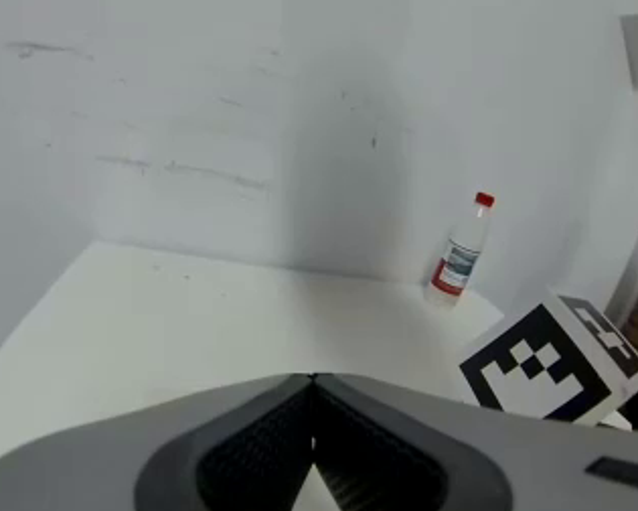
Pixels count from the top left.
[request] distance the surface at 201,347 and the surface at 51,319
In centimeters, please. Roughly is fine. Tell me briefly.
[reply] Between the surface at 201,347 and the surface at 51,319, the distance is 18 centimeters.
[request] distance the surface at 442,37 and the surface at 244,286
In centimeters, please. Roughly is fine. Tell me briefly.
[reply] Between the surface at 442,37 and the surface at 244,286, the distance is 57 centimeters.
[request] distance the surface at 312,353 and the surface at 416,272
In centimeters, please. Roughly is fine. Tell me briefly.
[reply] Between the surface at 312,353 and the surface at 416,272, the distance is 36 centimeters.
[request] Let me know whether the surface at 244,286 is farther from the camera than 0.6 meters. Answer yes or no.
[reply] no
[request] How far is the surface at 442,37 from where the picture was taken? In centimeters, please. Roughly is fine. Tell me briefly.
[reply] The surface at 442,37 is at a depth of 46 centimeters.
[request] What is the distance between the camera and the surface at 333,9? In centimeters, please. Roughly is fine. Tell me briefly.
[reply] The range from the camera to the surface at 333,9 is 40 centimeters.
